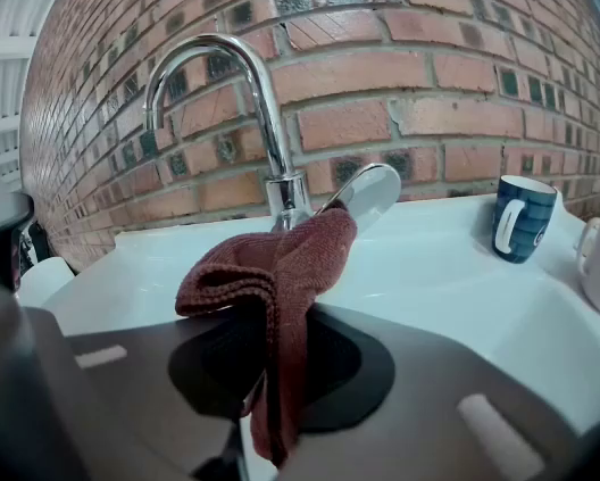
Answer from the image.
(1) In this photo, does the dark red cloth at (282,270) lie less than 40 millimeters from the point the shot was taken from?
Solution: no
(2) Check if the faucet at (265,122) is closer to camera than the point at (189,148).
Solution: yes
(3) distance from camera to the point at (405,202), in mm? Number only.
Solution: 215
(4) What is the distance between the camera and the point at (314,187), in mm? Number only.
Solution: 222
